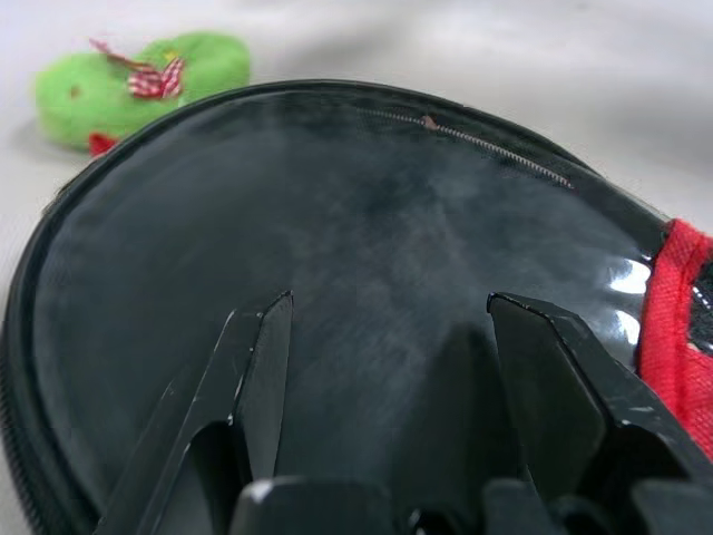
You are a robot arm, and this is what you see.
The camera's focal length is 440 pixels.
<question>Please report the distance between the lens and the spot at 208,352. Measure in millimetres. Just the number.</question>
<answer>72</answer>
<question>How far is the spot at 380,446 from me, looking through this camera (millimetres)? Just the number.</question>
<answer>96</answer>
<question>Which would the camera see as farther away: the spot at 370,149 or the spot at 54,508?</question>
<answer>spot at 370,149</answer>
<question>What depth would a depth sensor at the camera report for the spot at 539,175 (millimetres)? Just the number.</question>
<answer>158</answer>
<question>What is the depth value of the spot at 674,401 (millimetres)? Just the number.</question>
<answer>102</answer>
<question>How far apart are the spot at 370,149 and the spot at 674,401 in real space, point to point (millimetres)? Just the number.</question>
<answer>116</answer>
<question>How far away does the spot at 306,379 sit from the point where this was shot (millimetres)? Just the number.</question>
<answer>103</answer>
